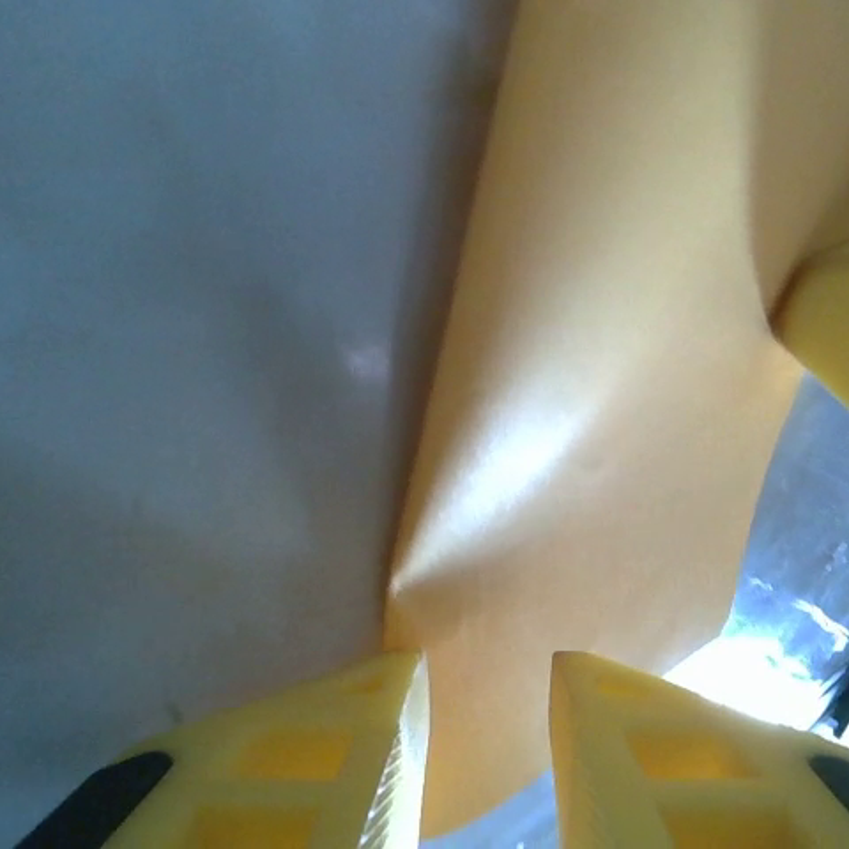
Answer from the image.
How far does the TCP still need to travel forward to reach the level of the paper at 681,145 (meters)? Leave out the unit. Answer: 0.024
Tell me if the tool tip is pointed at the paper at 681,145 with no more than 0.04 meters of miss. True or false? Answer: False.
